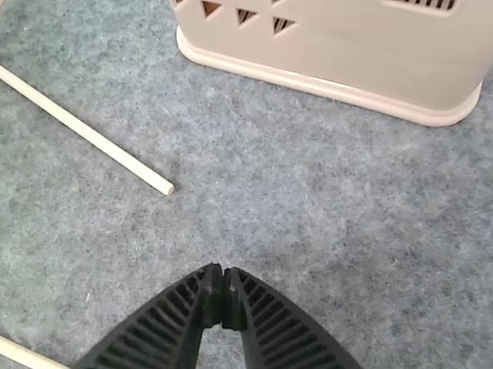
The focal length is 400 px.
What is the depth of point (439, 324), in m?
0.15
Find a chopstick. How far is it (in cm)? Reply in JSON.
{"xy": [78, 128], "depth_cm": 19.1}
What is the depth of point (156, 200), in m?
0.18
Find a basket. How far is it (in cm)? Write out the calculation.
Location: (334, 63)
Endpoints: (199, 63), (492, 63)
Apparent size = 492 − 199 = 293 px
True size ≈ 12.6 cm
Depth = focal length × true size / apparent size = 400 × 12.6 / 293 = 17.2 cm
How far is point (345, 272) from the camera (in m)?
0.16
